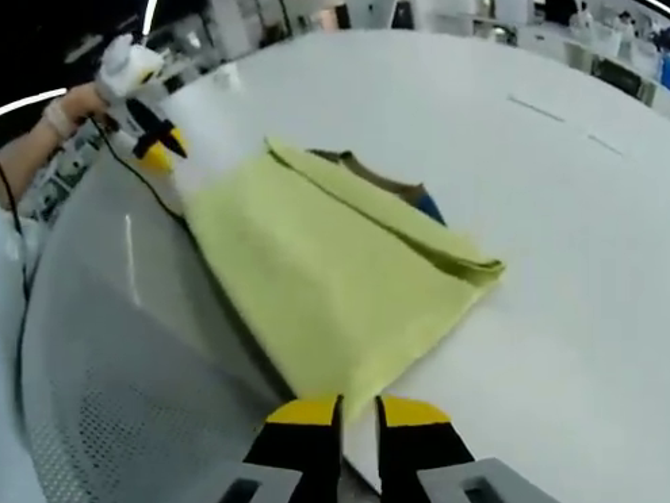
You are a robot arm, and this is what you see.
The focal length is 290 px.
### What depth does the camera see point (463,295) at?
about 19.9 cm

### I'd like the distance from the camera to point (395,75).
about 56.8 cm

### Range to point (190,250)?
about 32.0 cm

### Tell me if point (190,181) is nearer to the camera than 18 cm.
no

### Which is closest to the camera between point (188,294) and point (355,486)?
point (355,486)

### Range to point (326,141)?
about 40.3 cm

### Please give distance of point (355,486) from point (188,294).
about 24.0 cm

